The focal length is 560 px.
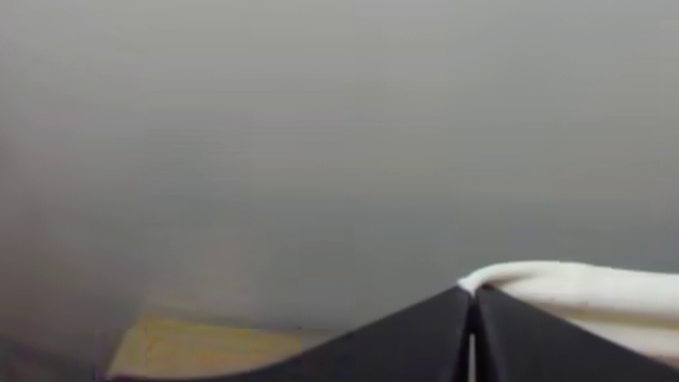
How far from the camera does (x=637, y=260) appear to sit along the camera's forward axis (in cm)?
74.9

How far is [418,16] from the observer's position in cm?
61.8

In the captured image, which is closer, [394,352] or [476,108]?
[394,352]

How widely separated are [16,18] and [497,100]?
655mm

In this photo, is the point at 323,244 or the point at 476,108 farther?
the point at 323,244

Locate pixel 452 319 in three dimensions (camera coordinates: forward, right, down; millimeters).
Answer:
(81, 16, 20)

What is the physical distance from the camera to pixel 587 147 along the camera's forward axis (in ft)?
2.213

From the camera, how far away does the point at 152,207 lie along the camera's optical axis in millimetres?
746

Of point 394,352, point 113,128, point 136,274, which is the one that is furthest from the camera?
point 136,274

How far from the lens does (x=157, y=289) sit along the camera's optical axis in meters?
0.802

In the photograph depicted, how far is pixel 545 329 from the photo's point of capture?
0.232ft

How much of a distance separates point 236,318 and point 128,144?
0.975 ft

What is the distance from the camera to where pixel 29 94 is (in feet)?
2.264

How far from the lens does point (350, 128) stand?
0.685 meters

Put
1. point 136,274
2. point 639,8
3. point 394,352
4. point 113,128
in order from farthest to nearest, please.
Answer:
1. point 136,274
2. point 113,128
3. point 639,8
4. point 394,352

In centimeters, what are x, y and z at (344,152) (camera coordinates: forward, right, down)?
(69.9, 0.6, -4.8)

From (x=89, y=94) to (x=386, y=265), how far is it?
0.468 m

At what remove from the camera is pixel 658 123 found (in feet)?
2.132

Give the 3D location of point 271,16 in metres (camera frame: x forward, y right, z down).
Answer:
(0.629, -0.085, -0.200)

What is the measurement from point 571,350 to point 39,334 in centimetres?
102.0

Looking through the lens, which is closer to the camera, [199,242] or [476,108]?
[476,108]

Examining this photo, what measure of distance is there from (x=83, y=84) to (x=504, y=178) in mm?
574

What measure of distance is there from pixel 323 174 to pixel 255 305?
0.234 metres
